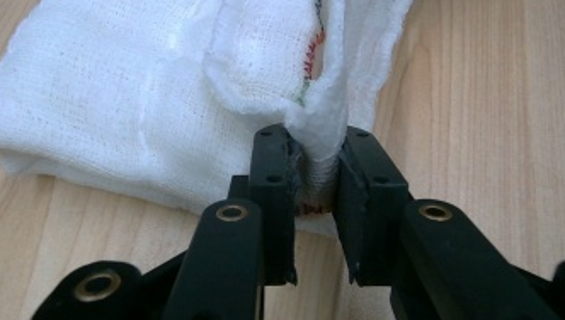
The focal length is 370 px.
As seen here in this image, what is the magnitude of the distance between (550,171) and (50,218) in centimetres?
17.2

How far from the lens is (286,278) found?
8.3 cm

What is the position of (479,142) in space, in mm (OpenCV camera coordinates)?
(68, -6, 127)

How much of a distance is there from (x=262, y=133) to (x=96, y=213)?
0.074 metres

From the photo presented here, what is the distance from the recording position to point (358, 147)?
9.1cm

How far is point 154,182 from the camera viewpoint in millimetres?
107

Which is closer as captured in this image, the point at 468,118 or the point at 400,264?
the point at 400,264

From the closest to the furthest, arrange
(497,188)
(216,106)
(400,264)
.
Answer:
(400,264)
(216,106)
(497,188)

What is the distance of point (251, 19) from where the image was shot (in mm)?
110

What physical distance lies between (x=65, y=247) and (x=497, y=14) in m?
0.186

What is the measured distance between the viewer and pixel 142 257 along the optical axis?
0.121 meters

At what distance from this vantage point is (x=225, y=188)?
0.322 ft

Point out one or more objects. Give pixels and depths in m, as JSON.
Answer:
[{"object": "bench", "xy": [519, 91], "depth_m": 0.135}, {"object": "cloth", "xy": [130, 91], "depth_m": 0.112}]

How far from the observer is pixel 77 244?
125 millimetres

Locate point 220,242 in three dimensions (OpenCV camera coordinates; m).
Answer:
(-0.011, 0.015, 0.065)

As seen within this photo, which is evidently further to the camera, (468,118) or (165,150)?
(468,118)

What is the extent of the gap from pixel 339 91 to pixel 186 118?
1.57 inches

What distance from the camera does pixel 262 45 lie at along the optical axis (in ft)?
0.342
